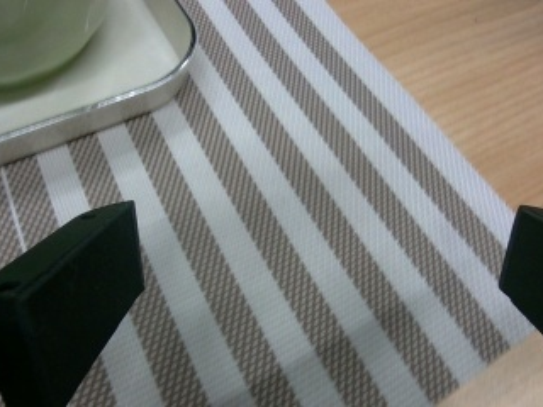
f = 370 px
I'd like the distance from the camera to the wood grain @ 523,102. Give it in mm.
Approximately 167 mm.
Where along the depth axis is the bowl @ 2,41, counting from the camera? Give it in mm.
I'd estimate 124 mm.
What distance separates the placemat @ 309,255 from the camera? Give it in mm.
It's roughly 128 mm from the lens.
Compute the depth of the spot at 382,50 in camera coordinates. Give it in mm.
About 178 mm.
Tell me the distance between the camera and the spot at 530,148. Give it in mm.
About 155 mm.
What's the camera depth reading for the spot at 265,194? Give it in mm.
I'd estimate 139 mm.
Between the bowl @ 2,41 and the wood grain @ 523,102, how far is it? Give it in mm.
Around 211 mm.
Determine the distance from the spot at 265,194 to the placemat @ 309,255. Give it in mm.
Estimated: 29 mm.
